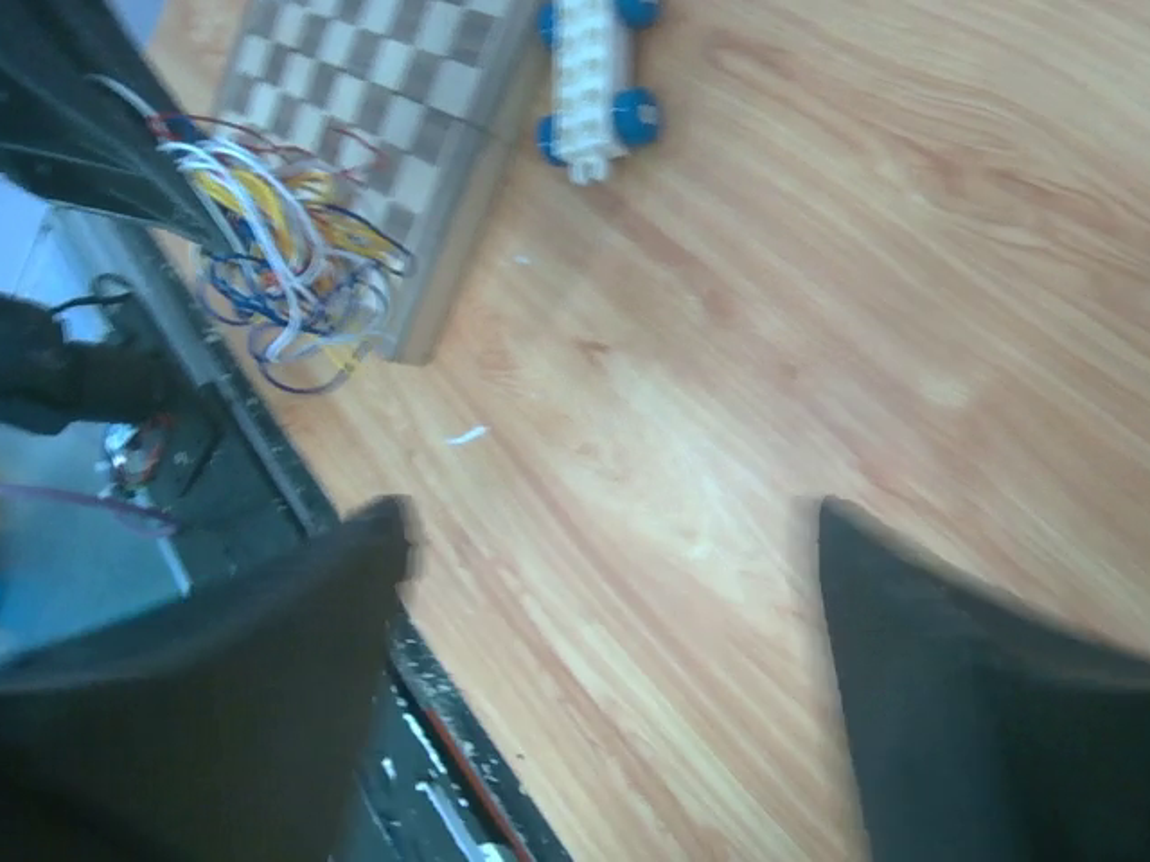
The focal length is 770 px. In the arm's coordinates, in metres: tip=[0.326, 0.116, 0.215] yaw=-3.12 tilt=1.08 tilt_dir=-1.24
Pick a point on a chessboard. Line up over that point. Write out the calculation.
Chessboard: pixel (405, 76)
Where the gripper would land: (868, 517)
Error right in the image ≈ -0.256 m
Error up in the image ≈ 0.267 m
Image right, in the arm's axes = (cos(yaw), sin(yaw)) = (cos(-3.12), sin(-3.12)) = (-1.000, -0.022)
Image up, in the arm's axes = (-sin(yaw), cos(yaw)) = (0.022, -1.000)
Move = error right * image right + error up * image up = -0.256 * (-1.000, -0.022) + 0.267 * (0.022, -1.000) = (0.262, -0.261) m
Goal = tip + move = (0.326, 0.116) + (0.262, -0.261) = (0.588, -0.145) m
Distance to move = sqrt(0.262^2 + (-0.261)^2) = 0.370 m
Already lined up (within 0.02 m)? 0.370 >= 0.02, so no
